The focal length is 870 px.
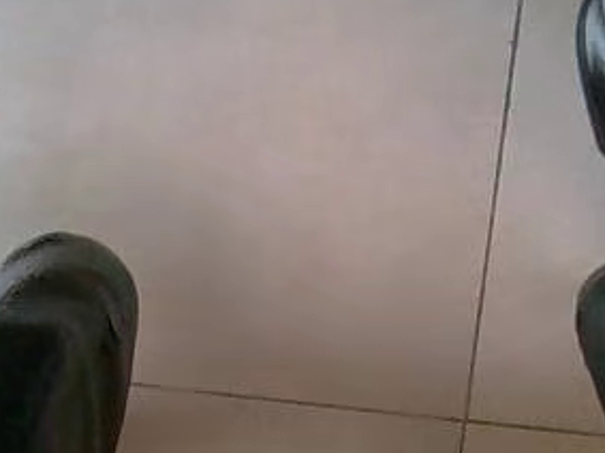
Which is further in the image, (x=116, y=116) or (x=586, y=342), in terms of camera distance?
(x=116, y=116)

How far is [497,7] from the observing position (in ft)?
1.68

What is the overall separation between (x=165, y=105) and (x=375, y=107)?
131 mm

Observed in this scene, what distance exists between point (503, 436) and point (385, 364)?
9.8 centimetres

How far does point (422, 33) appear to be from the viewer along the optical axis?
1.704ft

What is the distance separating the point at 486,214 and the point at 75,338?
0.49m

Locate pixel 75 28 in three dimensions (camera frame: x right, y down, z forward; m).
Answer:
(-0.141, -0.123, 0.536)

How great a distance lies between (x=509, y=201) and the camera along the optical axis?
1.788 ft

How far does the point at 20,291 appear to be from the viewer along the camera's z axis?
8.2cm

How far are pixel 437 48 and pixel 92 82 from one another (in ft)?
0.71

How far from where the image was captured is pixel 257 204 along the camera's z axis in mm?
553

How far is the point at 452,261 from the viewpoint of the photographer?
557mm

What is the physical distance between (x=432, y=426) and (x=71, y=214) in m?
0.28

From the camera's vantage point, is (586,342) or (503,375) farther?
(503,375)

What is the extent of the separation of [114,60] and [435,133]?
8.06 inches

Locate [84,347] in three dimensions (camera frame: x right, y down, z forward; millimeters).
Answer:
(-19, 11, 75)

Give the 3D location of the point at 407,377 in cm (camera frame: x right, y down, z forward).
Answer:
(7.1, 10.3, 58.2)

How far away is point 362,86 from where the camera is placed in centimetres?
53.0

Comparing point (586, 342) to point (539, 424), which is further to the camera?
point (539, 424)

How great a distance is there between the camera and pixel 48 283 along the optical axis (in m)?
0.08

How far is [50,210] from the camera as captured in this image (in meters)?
0.57
